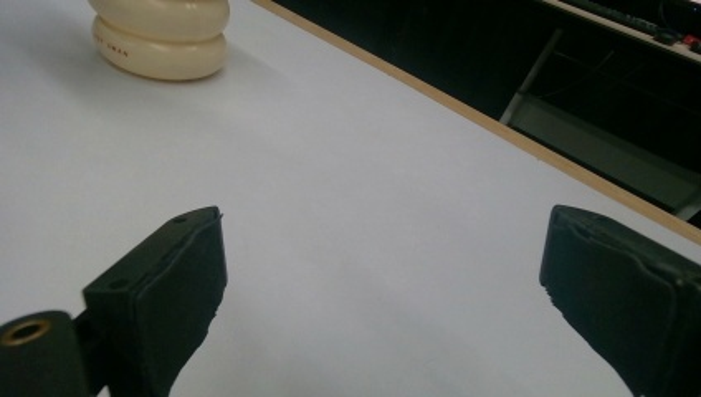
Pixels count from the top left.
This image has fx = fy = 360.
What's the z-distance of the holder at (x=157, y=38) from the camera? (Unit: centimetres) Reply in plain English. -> Relative to the camera, the holder at (x=157, y=38) sits at a depth of 27.0 centimetres.
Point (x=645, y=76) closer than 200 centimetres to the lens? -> yes
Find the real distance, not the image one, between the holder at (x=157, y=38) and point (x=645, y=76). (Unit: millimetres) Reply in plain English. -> A string stretched from the holder at (x=157, y=38) to point (x=645, y=76) would measure 1654 millimetres.
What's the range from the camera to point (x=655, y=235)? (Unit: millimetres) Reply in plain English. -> From the viewpoint of this photo, point (x=655, y=235) is 321 millimetres away.
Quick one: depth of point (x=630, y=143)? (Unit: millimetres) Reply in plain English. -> Point (x=630, y=143) lies at roughly 1415 millimetres from the camera.
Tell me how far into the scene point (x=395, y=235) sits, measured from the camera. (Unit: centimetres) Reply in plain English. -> The depth of point (x=395, y=235) is 23.1 centimetres.
